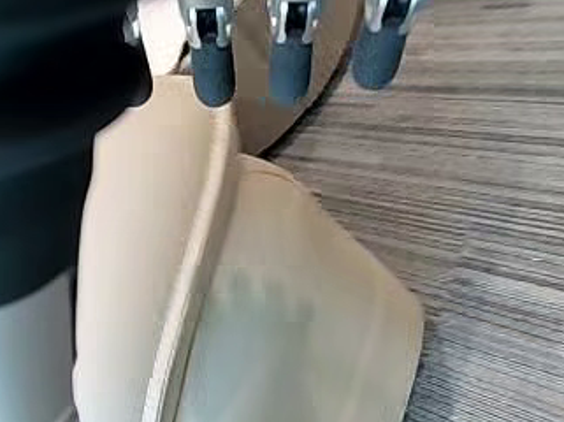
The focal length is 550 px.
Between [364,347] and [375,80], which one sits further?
[364,347]

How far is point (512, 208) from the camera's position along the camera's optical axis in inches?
26.06

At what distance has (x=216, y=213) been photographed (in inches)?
13.12

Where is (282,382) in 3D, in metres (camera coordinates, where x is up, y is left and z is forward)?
(-0.120, 0.001, 0.395)

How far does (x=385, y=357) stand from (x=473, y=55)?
1.363 ft

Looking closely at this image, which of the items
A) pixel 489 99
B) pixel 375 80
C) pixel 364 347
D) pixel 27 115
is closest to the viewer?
pixel 27 115

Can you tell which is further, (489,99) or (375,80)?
(489,99)

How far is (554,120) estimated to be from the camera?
68.4cm

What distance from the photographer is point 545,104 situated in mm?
696

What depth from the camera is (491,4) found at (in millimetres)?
776

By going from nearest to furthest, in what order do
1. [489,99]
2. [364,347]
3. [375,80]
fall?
[375,80] → [364,347] → [489,99]

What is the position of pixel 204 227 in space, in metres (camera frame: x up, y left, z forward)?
(-0.010, 0.046, 0.325)

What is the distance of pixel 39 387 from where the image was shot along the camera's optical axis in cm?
7.9

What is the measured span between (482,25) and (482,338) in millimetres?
400

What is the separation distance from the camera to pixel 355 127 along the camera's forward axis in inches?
30.88

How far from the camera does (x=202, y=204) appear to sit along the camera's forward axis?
12.92 inches

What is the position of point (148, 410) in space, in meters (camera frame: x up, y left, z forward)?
(-0.110, 0.073, 0.299)

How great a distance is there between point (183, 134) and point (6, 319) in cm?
28.1

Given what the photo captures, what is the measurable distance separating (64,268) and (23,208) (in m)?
0.015

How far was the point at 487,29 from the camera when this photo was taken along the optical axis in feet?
2.507

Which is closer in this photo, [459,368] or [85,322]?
[85,322]

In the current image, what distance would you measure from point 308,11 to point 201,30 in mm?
31
